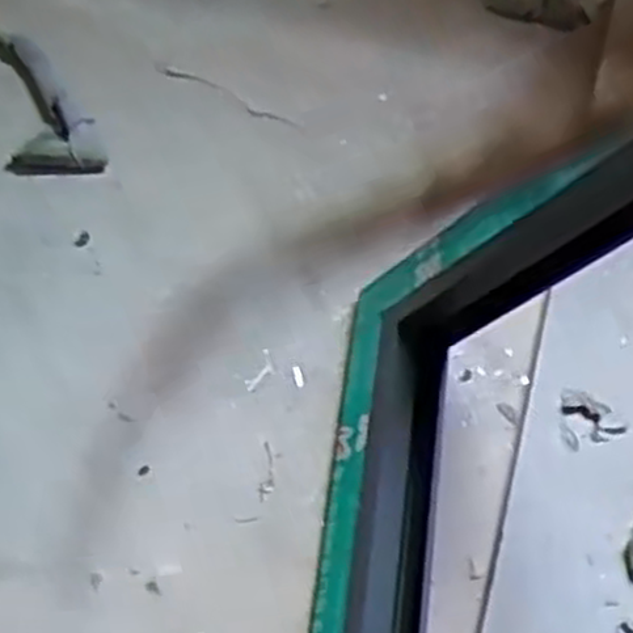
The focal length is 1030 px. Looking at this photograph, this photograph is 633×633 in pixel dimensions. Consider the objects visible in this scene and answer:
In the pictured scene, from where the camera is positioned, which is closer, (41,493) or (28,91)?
(41,493)

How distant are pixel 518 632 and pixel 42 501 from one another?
39.1cm

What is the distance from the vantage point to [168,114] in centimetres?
107.3

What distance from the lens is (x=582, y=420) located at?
889 millimetres

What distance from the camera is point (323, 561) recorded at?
0.78 metres

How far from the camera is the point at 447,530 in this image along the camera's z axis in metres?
0.82

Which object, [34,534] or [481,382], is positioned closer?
[34,534]

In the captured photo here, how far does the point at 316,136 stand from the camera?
1081 mm

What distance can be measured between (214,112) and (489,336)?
38.5cm

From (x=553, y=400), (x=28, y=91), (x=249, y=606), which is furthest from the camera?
(x=28, y=91)

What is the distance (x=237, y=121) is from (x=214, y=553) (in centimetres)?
47.5

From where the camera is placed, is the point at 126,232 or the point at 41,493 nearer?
the point at 41,493

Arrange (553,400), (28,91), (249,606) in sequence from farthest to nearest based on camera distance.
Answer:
1. (28,91)
2. (553,400)
3. (249,606)

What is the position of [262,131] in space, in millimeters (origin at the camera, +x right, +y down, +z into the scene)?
(-56, -192, 1079)

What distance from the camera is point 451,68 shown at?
3.728 feet

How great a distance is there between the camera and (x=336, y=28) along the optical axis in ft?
3.84

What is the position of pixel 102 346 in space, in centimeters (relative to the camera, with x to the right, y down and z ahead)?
(-18.8, 2.7, 90.8)

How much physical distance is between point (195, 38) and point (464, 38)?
0.973ft

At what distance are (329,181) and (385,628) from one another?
493 millimetres

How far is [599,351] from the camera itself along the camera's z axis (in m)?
0.92

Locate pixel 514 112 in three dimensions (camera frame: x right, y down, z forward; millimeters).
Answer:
(221, -228, 1159)

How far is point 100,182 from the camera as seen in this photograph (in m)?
1.00

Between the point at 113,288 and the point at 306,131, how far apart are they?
0.905 ft
